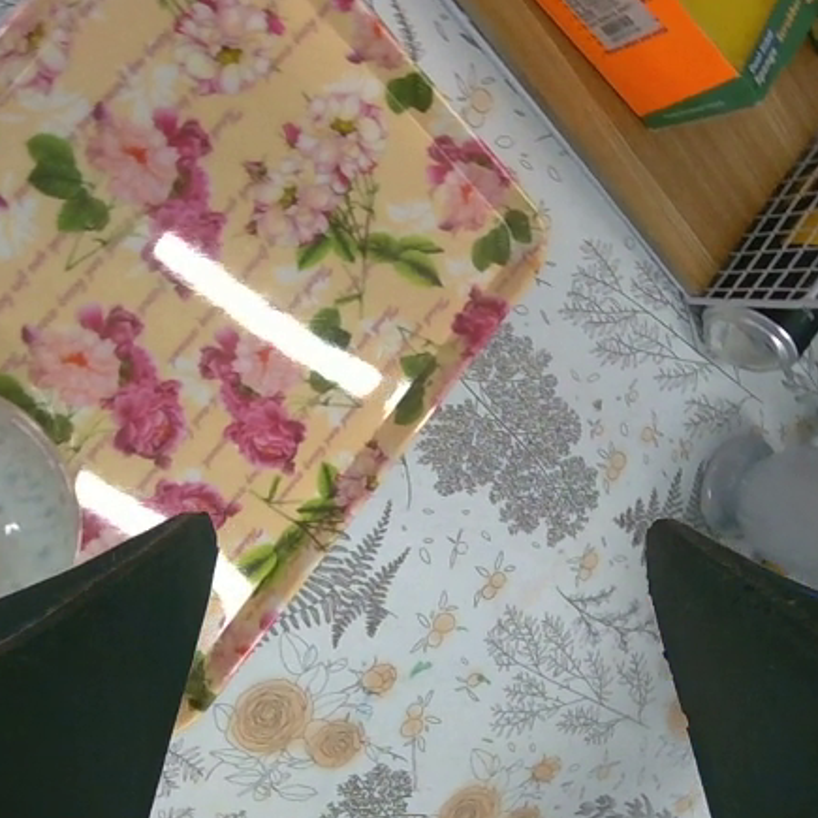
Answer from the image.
Cutting the print down the middle and keeping only the left piece, would you still have most of the mug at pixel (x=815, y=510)?
Answer: no
Swiping the mug toward the gripper: left or right, from the camera's view?
Answer: left
Which side edge of the image is the flowered tray at pixel (x=192, y=222) close to, left or right?
Answer: left
Which vertical line of a 3x3 composition grid lies closer to the flowered tray at pixel (x=192, y=222): left or right?
Answer: left
